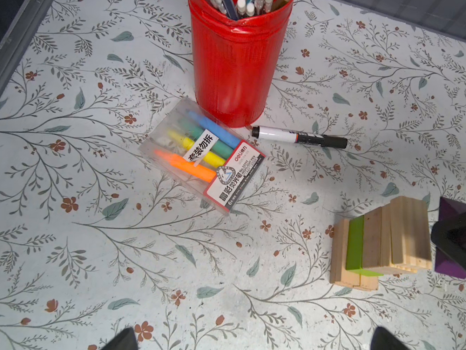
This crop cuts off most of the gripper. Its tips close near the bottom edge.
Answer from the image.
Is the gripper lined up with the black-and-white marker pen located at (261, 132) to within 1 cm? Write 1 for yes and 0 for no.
0
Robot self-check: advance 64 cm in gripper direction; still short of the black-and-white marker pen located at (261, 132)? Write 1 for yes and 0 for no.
0
